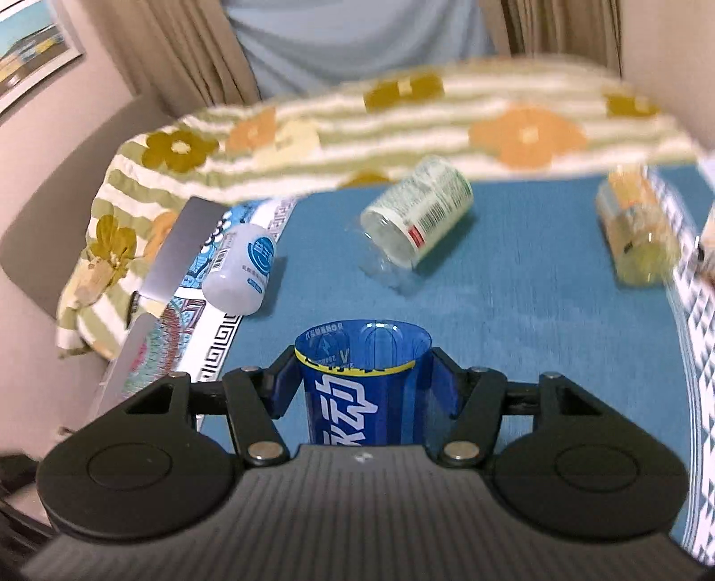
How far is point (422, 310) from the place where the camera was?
256 millimetres

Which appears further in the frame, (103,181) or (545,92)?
(103,181)

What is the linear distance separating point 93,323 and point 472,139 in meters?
1.160

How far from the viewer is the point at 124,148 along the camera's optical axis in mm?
975

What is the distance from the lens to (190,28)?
3.273 ft

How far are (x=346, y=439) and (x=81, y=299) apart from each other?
43.39 inches

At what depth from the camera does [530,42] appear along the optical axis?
0.943 meters

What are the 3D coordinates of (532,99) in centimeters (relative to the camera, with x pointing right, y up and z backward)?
(45.6, 47.7, -71.5)

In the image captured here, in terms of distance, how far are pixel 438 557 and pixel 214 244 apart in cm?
43.9

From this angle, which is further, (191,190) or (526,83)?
(191,190)

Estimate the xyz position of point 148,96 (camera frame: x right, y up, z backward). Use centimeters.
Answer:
(-107.1, 90.8, -123.0)

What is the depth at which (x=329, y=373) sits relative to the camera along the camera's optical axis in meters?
0.111

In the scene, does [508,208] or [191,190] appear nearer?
[508,208]

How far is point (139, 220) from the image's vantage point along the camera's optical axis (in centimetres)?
87.8

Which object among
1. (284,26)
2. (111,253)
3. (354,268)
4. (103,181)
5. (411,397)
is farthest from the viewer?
(284,26)

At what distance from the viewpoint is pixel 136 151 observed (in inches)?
38.68

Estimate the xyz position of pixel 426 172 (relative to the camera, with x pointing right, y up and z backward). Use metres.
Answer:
(0.054, 0.087, -0.263)

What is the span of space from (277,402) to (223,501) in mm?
58

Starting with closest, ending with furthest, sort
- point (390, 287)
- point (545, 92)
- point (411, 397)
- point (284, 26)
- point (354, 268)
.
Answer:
point (411, 397) < point (390, 287) < point (354, 268) < point (545, 92) < point (284, 26)

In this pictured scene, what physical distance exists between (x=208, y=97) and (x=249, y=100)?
0.683ft

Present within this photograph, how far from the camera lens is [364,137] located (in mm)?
827

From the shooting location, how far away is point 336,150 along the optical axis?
82.9 cm

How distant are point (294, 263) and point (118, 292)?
2.584ft
